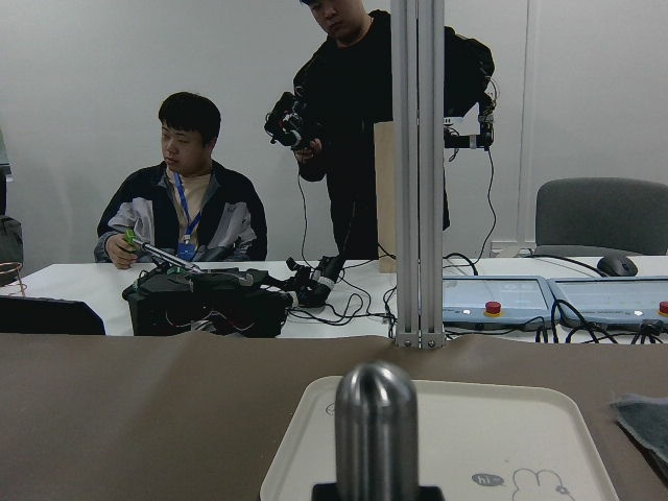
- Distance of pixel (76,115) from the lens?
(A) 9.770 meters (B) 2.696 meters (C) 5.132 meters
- B
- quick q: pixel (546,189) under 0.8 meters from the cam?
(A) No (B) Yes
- A
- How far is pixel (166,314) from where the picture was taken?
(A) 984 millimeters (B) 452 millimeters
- A
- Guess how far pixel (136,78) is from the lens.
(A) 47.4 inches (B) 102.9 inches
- B
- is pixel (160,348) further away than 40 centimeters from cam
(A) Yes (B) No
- A
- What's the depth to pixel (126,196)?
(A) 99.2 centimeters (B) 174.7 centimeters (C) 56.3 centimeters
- B
